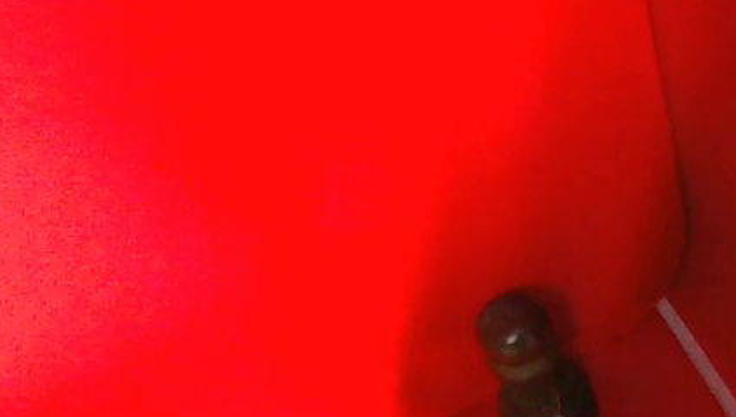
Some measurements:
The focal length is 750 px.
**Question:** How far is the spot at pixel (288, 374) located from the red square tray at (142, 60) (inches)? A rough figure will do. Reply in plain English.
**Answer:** The vector from the spot at pixel (288, 374) to the red square tray at (142, 60) has a length of 2 inches.

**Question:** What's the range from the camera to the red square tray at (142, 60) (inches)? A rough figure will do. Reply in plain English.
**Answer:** The red square tray at (142, 60) sits 4 inches from the camera.

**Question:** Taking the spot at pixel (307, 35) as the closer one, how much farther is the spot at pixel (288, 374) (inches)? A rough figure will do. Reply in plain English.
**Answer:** The front-to-back separation from the spot at pixel (307, 35) back to the spot at pixel (288, 374) is 1 inch.

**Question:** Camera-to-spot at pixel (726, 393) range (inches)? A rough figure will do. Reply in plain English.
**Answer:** The spot at pixel (726, 393) has a depth from the camera of 4 inches.

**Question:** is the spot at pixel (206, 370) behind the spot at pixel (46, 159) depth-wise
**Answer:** Yes.

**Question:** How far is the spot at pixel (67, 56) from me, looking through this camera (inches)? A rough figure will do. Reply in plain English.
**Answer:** The depth of the spot at pixel (67, 56) is 3 inches.

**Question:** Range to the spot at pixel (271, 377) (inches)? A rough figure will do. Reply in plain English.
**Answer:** The picture puts the spot at pixel (271, 377) at a depth of 5 inches.

